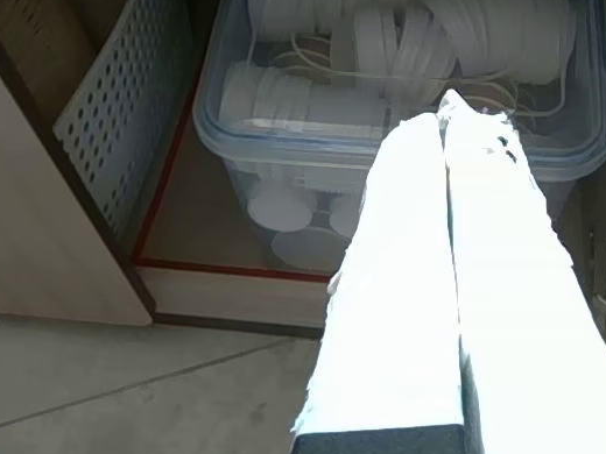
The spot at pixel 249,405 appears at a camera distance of 75.7 centimetres.
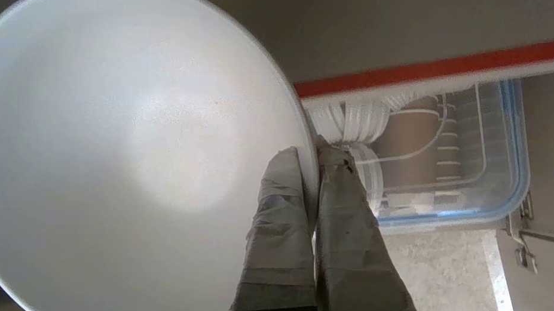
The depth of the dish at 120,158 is 16.6 centimetres.
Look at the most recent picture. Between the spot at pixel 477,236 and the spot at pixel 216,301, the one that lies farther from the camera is the spot at pixel 477,236.
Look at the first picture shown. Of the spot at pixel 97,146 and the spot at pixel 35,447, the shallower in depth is the spot at pixel 97,146.
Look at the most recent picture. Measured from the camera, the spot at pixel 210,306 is 13.8 centimetres away.
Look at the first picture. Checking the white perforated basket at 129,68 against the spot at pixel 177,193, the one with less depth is the white perforated basket at 129,68.
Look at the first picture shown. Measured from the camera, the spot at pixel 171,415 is 76.0 centimetres away.
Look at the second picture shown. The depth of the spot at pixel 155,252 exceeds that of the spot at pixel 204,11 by 4.4 centimetres.
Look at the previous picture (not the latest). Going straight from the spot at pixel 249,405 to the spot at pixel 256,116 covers 32.7 centimetres.
